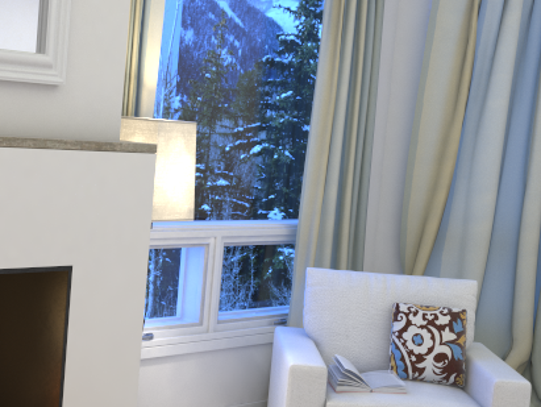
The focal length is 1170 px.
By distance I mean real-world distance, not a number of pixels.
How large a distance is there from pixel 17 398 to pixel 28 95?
908mm

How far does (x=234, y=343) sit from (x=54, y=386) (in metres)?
1.32

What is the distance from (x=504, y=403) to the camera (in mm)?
3860

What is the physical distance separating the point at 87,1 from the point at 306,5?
1.60 metres

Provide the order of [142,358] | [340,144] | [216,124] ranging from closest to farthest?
[142,358], [216,124], [340,144]

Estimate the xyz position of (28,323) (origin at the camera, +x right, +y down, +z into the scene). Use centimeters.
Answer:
(-71, 35, 338)

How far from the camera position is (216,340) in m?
4.44

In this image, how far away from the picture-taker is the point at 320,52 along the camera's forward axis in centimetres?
463

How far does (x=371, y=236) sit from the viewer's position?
5.15m

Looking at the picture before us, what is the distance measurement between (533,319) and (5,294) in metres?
2.56

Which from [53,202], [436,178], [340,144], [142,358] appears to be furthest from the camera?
[436,178]

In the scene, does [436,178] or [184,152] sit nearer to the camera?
[184,152]

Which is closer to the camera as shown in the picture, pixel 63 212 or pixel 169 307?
pixel 63 212

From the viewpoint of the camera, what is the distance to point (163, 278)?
4239 millimetres

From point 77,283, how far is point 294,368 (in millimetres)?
878

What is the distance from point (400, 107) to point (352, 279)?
1128 mm

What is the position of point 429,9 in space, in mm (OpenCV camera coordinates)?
(683, -834, 5102)

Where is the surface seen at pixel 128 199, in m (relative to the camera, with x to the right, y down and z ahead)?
(-0.42, -0.01, 3.38)

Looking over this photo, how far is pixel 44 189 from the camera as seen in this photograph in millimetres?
3147

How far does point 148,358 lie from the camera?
420 cm

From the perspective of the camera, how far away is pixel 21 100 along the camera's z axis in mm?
3179

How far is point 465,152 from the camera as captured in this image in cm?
508
